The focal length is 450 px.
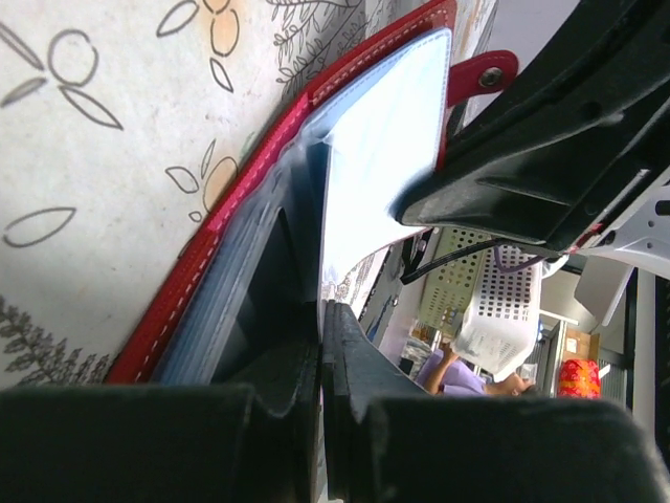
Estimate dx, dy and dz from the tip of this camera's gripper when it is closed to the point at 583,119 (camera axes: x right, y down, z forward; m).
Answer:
(0.094, -0.068, 0.016)

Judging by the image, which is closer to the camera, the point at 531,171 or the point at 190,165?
the point at 190,165

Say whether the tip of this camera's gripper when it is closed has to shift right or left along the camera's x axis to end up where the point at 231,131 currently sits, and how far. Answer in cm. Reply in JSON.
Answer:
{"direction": "left", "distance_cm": 1.7}

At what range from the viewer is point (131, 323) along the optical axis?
7.9 centimetres

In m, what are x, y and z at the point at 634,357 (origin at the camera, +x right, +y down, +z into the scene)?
(2.771, 0.981, 4.133)

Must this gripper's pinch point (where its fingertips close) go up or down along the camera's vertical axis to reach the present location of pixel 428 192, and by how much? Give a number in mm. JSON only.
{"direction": "up", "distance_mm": 44}

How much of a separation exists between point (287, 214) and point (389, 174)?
6.1 cm

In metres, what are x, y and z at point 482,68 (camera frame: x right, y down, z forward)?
(0.060, -0.074, 0.183)

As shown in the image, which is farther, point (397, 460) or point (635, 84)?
point (635, 84)

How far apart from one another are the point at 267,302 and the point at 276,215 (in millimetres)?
21

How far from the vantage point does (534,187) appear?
191 mm

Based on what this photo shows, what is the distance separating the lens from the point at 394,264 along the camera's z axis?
14.45 inches

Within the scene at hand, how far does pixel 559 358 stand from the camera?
4145mm

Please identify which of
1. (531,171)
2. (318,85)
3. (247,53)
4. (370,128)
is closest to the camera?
(247,53)

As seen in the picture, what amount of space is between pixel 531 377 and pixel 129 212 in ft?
14.844

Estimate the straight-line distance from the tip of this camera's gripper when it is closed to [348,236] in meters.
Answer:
0.029

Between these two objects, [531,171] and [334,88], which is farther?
[531,171]

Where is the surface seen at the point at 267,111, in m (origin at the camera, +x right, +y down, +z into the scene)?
(-0.015, -0.032, 0.103)

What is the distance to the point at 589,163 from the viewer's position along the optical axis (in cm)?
18.5

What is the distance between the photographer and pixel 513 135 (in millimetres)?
173

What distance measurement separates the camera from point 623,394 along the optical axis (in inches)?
155.56

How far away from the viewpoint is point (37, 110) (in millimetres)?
52

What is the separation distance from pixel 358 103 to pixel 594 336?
196.59 inches

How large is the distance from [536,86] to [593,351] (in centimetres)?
483.2

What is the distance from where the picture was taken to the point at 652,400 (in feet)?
12.442

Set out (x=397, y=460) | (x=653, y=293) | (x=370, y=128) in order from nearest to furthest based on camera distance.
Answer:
(x=397, y=460)
(x=370, y=128)
(x=653, y=293)

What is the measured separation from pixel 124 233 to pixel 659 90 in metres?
0.184
